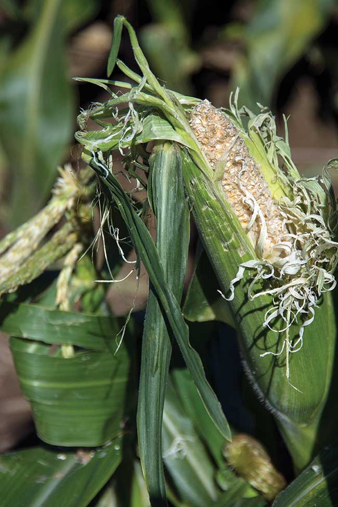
1. I want to know how far the corn leaf at (155, 320) is from the camera.
It's about 551 millimetres away.
2. Does the corn leaf at (155, 320) fit in 11 millimetres of space side to side?
nope
3. What is the true length of the corn leaf at (155, 320), not its size in pixels?
245 millimetres.
